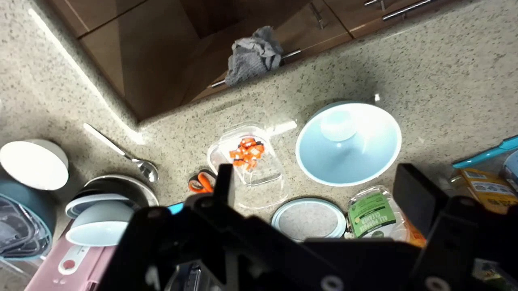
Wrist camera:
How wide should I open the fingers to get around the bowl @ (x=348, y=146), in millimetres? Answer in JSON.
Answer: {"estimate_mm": 182}
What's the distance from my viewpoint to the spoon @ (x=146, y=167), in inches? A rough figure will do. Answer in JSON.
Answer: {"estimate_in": 26}
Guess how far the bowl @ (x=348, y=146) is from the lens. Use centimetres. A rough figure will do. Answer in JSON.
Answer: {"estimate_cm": 60}
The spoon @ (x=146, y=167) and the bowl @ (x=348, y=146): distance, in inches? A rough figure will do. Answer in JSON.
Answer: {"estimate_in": 17}
